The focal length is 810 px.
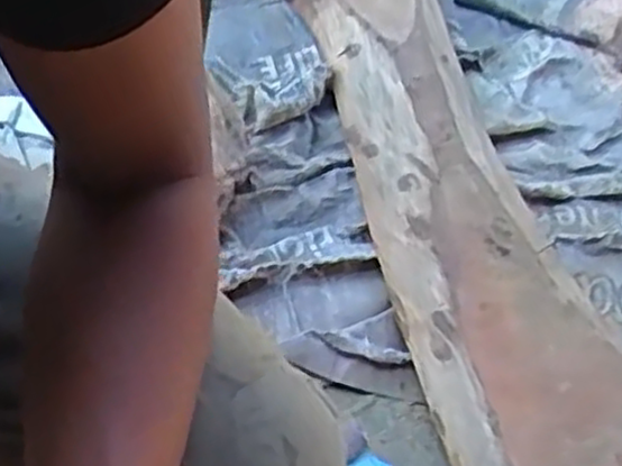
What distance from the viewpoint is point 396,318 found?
80.4 centimetres

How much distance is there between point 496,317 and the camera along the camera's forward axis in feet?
2.56

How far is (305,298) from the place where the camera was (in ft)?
2.67

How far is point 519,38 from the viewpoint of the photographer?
1.17m

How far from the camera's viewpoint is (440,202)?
875 mm

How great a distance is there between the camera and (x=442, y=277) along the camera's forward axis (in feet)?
2.64

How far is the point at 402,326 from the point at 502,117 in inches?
14.84

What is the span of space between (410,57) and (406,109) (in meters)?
0.09

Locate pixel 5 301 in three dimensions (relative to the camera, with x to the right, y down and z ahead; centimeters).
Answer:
(-15.2, 3.4, 38.4)

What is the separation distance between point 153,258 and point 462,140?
65.2 cm

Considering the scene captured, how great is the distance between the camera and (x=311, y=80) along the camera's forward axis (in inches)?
39.37

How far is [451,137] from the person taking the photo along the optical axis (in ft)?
3.06

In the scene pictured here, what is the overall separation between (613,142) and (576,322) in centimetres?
33.1

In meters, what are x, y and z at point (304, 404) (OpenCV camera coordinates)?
(-0.004, 0.088, 0.404)

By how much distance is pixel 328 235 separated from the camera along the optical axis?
0.87 meters

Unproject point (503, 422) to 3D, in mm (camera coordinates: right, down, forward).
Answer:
(162, 165, 699)
